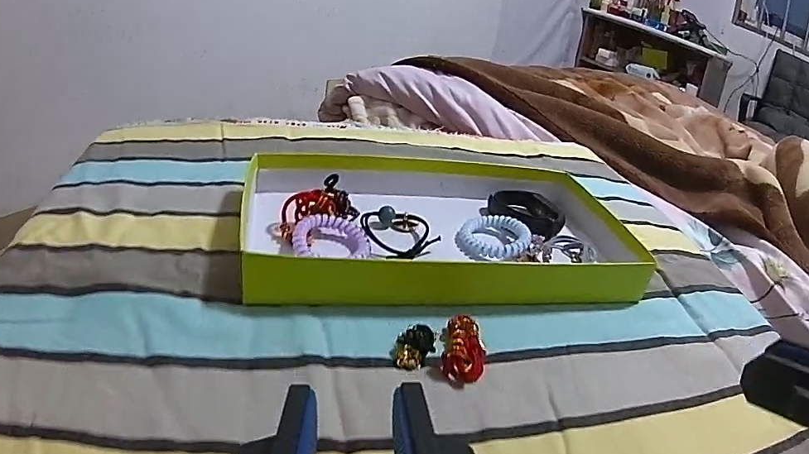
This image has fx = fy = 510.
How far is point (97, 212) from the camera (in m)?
0.353
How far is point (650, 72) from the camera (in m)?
2.036
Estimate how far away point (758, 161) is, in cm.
80.8
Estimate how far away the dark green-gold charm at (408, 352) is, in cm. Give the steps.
Real size ≈ 2.7 cm
Endpoints: (395, 365), (431, 330)
Apparent size = √((431 - 395)² + (365 - 330)²) = 50 px
Depth = focal length × real size / apparent size = 510 × 2.7 / 50 = 27.5 cm
